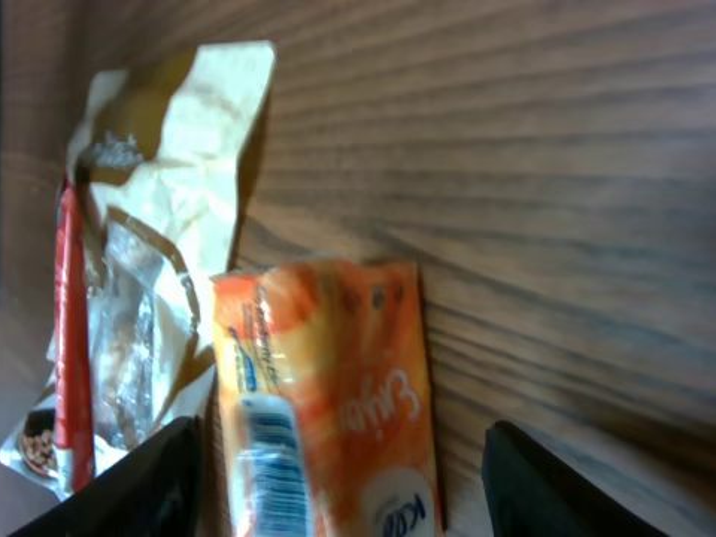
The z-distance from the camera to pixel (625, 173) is 0.098 metres.
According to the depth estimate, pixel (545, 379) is 0.110 metres from the camera.
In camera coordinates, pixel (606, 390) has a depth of 0.101 metres.
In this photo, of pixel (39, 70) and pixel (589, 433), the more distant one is pixel (39, 70).
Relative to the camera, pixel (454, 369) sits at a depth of 0.124 metres.
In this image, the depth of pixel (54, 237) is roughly 0.316 metres.
